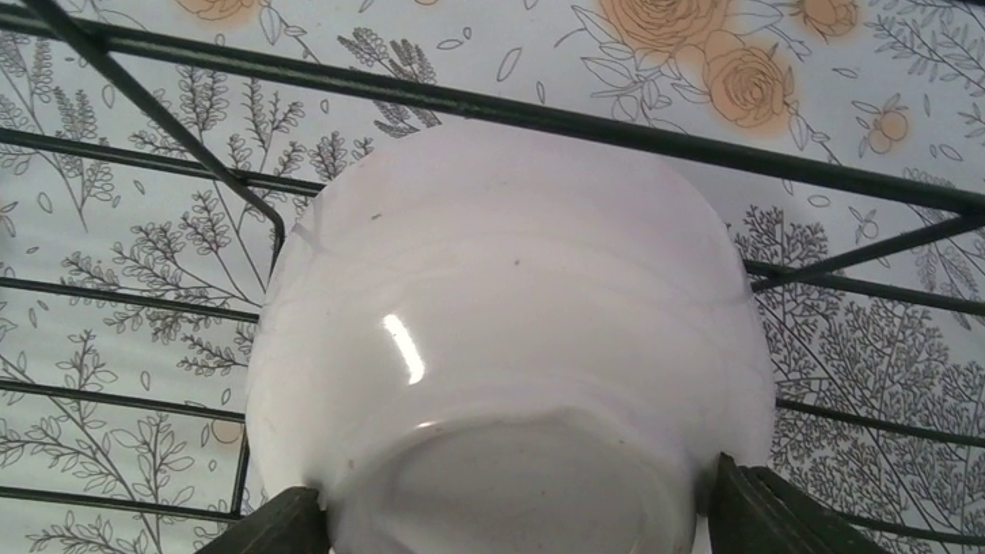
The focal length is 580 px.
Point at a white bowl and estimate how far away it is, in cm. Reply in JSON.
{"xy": [508, 374], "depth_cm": 8.2}
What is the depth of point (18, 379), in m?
0.170
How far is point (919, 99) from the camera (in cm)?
19.6
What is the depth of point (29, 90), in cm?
17.3
